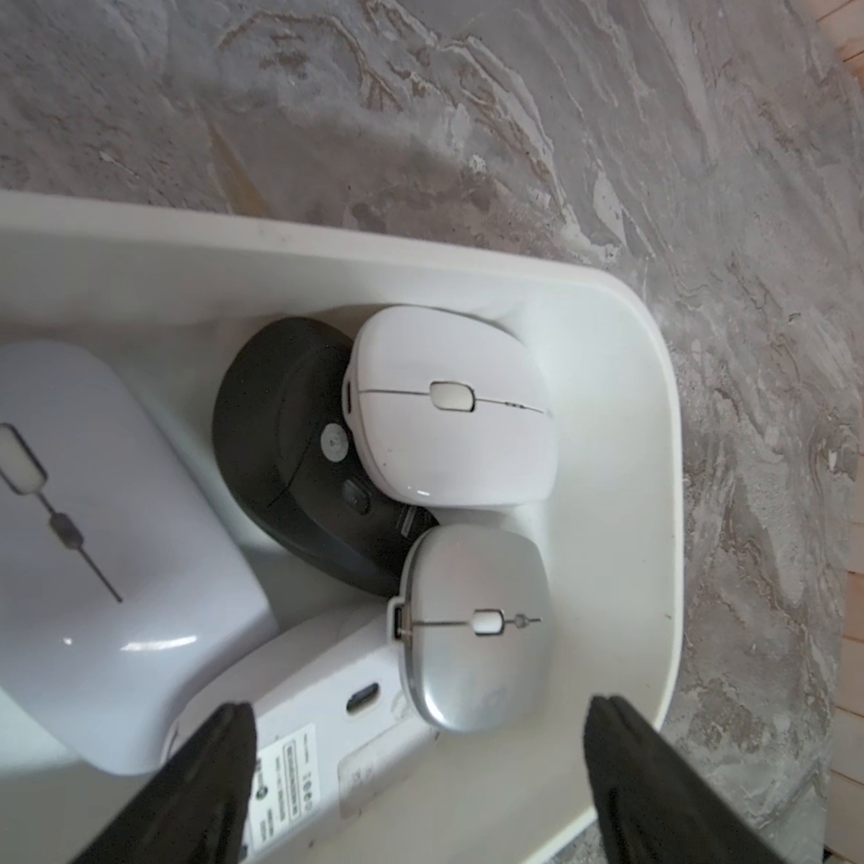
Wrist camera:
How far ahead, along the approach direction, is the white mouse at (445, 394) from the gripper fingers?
2.7in

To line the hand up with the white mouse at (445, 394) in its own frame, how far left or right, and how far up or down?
right by 0.3in, then up by 1.4in

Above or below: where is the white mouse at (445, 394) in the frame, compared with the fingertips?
above

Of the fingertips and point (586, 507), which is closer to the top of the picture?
point (586, 507)

